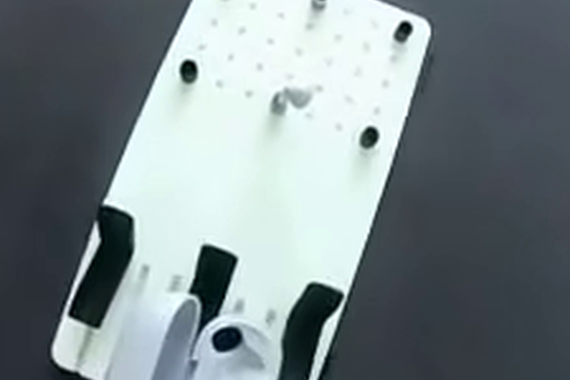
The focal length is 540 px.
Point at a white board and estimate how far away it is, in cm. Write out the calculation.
Position in the image: (221, 173)
Edges: (128, 150), (366, 238)
Apparent size = √((366 - 128)² + (238 - 150)²) = 254 px
Real size ≈ 15.8 cm
Depth = focal length × real size / apparent size = 540 × 15.8 / 254 = 33.6 cm
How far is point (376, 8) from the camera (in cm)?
35.0
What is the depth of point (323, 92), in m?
0.339
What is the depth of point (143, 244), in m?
0.316
